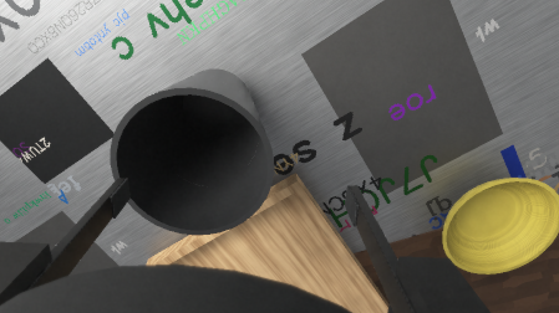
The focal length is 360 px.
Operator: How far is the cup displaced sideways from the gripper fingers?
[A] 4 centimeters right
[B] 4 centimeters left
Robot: [B]
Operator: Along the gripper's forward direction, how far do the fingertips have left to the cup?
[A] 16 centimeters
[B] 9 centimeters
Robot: [B]
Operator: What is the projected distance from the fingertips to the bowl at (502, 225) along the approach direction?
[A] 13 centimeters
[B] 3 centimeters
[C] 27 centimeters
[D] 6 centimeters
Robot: [A]
